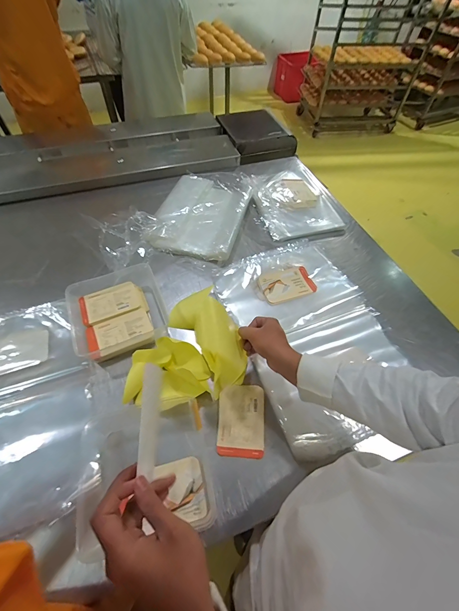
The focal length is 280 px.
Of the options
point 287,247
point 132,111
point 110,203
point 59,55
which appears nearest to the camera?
point 287,247

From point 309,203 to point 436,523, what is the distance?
85.2cm

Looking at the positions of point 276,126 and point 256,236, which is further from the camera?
point 276,126

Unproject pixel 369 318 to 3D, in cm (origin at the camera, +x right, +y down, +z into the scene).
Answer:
(33.0, 3.1, 65.9)

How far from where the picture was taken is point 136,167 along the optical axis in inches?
42.67

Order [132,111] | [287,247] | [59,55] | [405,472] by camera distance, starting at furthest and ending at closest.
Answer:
[132,111] → [59,55] → [287,247] → [405,472]

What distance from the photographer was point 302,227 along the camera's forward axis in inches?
33.02

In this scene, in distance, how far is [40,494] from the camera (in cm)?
47.9

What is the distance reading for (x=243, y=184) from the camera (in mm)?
910

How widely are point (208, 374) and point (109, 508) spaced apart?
0.352 m

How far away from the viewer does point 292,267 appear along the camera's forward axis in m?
0.754

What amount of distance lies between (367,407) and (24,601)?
42.3cm

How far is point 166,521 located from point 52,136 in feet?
5.969

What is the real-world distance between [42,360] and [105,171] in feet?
2.604

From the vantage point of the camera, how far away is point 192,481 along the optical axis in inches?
17.98

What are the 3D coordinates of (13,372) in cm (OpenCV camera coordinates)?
(-45.8, 14.2, 59.2)

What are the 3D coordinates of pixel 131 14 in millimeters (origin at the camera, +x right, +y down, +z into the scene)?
(-438, -1308, 1251)

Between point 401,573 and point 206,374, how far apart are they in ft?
1.403

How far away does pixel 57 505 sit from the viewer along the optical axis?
46.7 centimetres

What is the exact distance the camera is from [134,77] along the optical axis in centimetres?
143.6

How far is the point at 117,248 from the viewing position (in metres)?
0.795

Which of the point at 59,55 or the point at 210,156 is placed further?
the point at 59,55
